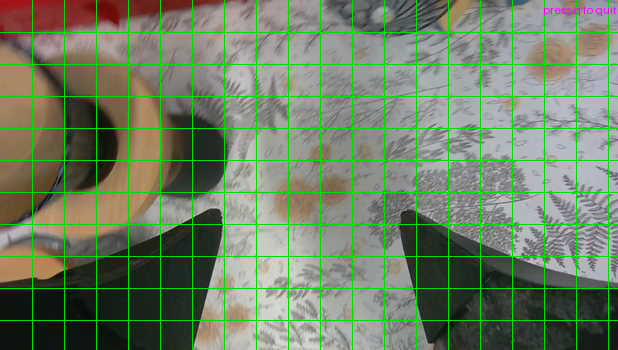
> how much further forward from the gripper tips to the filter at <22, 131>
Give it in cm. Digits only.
1.8
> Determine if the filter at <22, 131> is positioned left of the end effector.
yep
